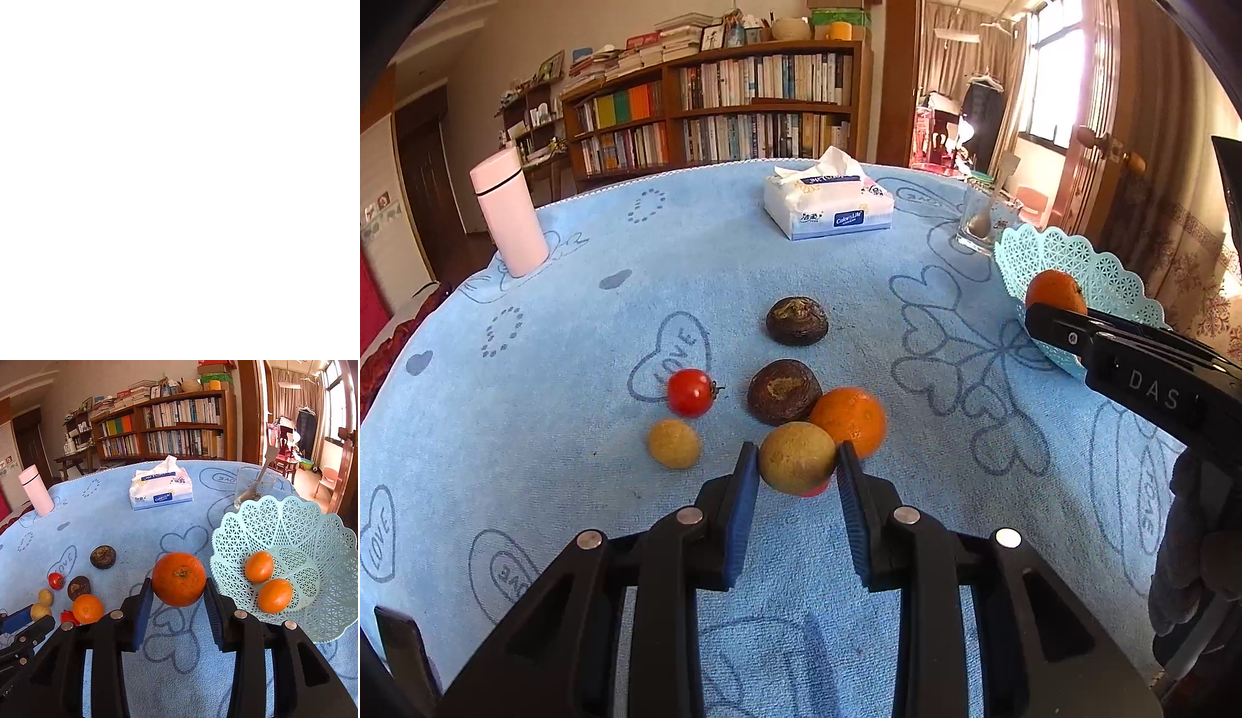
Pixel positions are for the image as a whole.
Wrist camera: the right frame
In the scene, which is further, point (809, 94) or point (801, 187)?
point (809, 94)

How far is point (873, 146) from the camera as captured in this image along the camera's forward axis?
1.17 meters

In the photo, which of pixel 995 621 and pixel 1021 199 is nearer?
pixel 995 621

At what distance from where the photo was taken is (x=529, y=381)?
7.78 inches

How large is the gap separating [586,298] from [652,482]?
0.19 metres

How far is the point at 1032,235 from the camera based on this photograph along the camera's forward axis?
279 millimetres

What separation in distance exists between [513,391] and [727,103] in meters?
1.40

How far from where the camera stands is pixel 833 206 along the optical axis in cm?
31.7

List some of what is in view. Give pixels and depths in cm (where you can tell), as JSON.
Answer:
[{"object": "loose orange", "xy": [848, 421], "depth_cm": 16.1}, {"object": "blue table", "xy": [525, 386], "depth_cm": 19.4}, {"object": "cherry tomato", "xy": [691, 392], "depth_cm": 18.1}, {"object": "dark brown fruit", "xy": [783, 391], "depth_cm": 18.5}, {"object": "small tan round fruit", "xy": [796, 466], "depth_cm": 10.7}, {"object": "red tomato", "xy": [817, 490]}]

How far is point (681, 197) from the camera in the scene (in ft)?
1.27

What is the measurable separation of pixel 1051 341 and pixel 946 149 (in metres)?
3.20

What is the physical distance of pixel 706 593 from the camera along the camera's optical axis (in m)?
0.13

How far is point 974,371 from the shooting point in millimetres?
220

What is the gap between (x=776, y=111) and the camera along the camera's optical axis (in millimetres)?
1048

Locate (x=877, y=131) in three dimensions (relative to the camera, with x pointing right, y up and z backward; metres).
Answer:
(0.328, 0.945, -1.120)

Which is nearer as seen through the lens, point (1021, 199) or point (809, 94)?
point (809, 94)

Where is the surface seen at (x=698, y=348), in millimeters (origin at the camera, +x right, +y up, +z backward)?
(-68, 11, -230)

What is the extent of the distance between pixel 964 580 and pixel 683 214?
0.42 m
